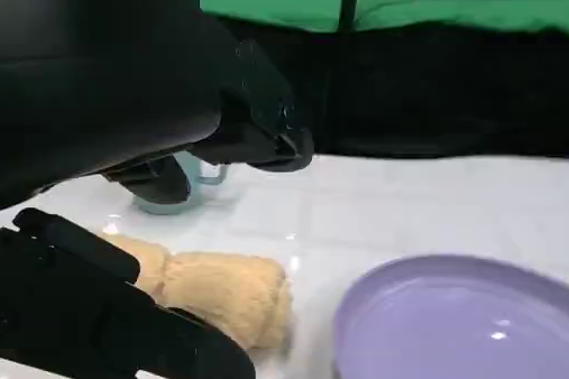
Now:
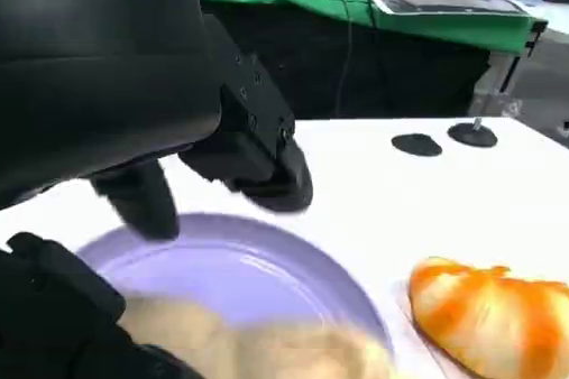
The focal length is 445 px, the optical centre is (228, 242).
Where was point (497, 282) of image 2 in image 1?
out of view
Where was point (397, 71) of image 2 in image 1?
out of view
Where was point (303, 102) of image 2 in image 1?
[551, 137]
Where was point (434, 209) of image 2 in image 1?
out of view
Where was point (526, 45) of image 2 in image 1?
out of view
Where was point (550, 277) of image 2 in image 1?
out of view
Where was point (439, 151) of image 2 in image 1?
out of view
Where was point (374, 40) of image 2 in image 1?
out of view
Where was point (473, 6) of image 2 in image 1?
out of view
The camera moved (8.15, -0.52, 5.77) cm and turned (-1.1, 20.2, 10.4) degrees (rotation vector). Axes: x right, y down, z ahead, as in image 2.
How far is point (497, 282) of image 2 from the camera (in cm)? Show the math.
Match in image 1: out of view, so can't triangulate
Estimated depth ~ 26.6 cm
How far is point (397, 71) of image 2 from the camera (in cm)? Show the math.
Match in image 1: out of view, so can't triangulate
Estimated depth ~ 81.5 cm
